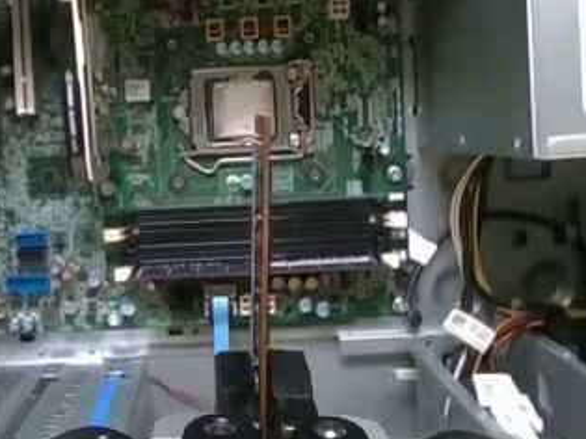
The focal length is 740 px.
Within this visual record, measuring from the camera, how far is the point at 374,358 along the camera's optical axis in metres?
0.442

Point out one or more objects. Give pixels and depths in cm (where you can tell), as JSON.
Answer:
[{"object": "processor socket", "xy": [250, 103]}, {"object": "green motherboard", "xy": [164, 17], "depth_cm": 38.9}]

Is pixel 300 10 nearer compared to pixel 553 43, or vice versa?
pixel 553 43

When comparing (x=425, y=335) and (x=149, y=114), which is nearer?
(x=149, y=114)

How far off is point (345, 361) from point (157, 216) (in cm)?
13.9

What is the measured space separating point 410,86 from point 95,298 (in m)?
0.210

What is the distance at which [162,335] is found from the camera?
0.420 m

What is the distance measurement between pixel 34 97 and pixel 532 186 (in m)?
0.280

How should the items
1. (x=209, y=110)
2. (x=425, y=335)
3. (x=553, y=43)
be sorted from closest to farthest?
1. (x=553, y=43)
2. (x=209, y=110)
3. (x=425, y=335)

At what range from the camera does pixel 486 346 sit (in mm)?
400

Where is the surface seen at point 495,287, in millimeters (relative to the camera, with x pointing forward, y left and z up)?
(437, -113, -37)

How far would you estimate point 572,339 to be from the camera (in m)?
0.365

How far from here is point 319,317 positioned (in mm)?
420

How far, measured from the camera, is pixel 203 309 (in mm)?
411

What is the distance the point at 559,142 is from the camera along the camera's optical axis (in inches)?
10.75

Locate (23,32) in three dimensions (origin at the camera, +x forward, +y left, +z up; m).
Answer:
(0.369, 0.143, 0.099)

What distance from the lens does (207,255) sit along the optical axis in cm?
40.0

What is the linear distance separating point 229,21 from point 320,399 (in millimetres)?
221
